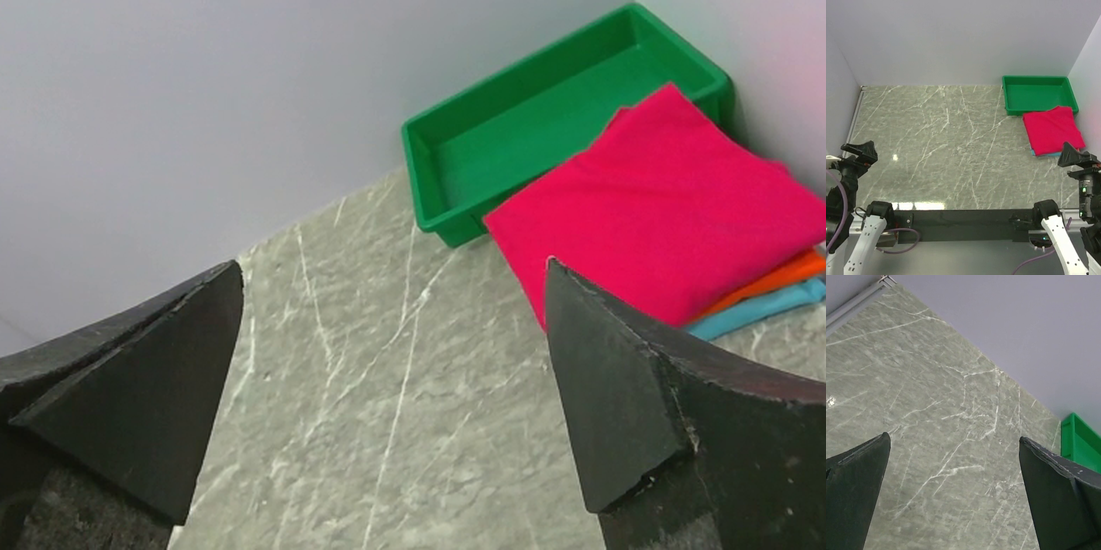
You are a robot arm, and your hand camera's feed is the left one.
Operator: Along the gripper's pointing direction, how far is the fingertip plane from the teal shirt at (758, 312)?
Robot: 14.5 cm.
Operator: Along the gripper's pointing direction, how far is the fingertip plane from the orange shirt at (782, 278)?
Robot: 16.0 cm.
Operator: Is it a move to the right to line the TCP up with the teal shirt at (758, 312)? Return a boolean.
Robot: True
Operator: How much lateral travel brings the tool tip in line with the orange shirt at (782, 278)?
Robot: Right by 30.3 cm.
